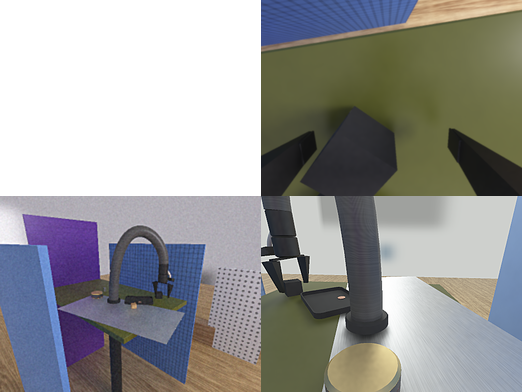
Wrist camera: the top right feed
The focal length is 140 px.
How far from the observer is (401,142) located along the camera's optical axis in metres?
0.136

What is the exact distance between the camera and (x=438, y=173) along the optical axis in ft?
0.484

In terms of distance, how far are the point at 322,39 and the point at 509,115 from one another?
1045 mm

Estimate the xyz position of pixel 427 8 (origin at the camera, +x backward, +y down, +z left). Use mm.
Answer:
(-880, -569, -225)

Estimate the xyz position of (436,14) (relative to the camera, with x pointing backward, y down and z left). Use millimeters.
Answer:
(-892, -536, -287)

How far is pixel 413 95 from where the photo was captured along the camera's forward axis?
0.404 ft

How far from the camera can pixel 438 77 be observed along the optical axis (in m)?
0.119

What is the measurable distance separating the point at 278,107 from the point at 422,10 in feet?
3.251

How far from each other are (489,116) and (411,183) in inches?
3.94

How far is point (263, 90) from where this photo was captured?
4.67 inches

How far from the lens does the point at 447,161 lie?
14.4 cm

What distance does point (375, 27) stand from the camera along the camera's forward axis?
2.956 feet

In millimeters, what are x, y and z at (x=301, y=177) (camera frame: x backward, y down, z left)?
(-145, 79, 90)

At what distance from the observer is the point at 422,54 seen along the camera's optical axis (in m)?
0.113

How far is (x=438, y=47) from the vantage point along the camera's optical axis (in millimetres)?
112
